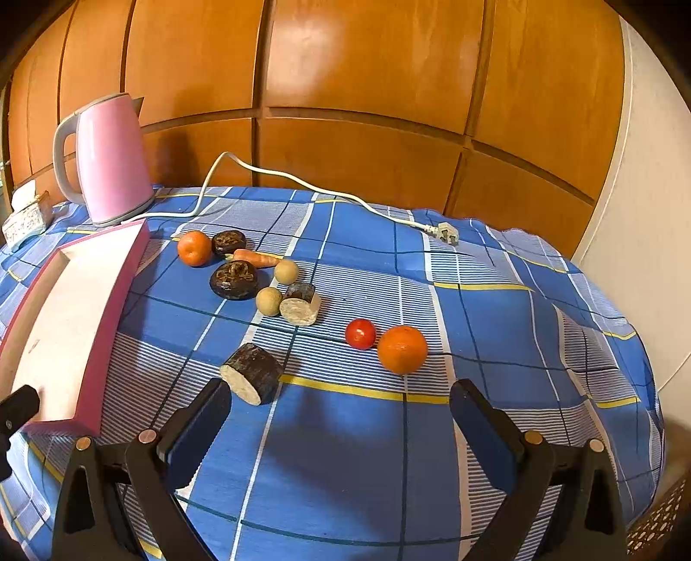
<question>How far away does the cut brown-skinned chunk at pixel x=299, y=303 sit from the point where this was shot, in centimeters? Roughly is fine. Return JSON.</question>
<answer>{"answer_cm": 22}</answer>
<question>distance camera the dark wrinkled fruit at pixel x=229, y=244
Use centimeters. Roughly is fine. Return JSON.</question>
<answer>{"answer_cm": 28}</answer>
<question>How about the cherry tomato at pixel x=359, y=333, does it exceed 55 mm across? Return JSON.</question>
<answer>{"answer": false}</answer>
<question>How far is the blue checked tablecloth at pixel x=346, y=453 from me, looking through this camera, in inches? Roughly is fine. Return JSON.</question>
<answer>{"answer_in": 6}</answer>
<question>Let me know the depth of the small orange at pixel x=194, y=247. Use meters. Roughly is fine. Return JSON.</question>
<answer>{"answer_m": 0.26}</answer>
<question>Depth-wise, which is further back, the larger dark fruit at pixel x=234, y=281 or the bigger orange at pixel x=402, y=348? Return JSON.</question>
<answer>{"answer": "larger dark fruit"}</answer>
